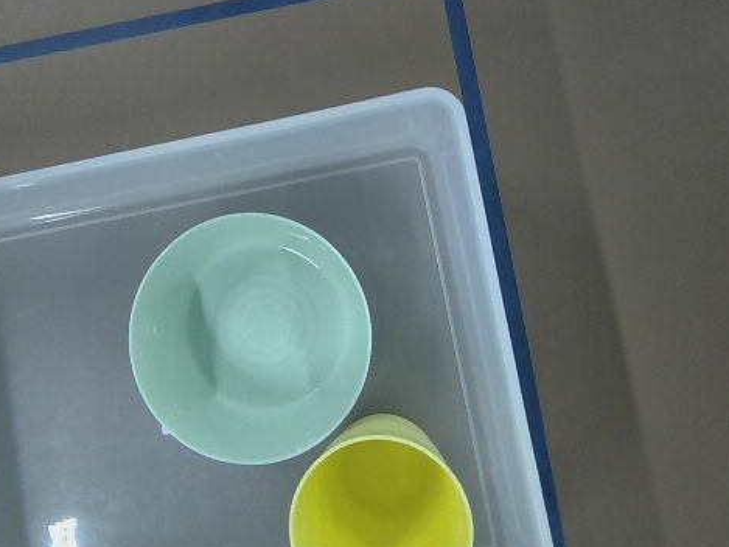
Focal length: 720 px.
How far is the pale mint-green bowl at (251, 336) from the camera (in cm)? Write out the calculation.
Physical size ~ 12.2 cm
Edges: (250, 213), (250, 463)
Size in the image = 463 - 213 = 250 px
Distance = focal length * physical size / size in the image = 720 * 12.2 / 250 = 35.1 cm
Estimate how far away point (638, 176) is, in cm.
38.2
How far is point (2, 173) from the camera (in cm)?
41.3
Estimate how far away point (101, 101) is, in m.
0.41
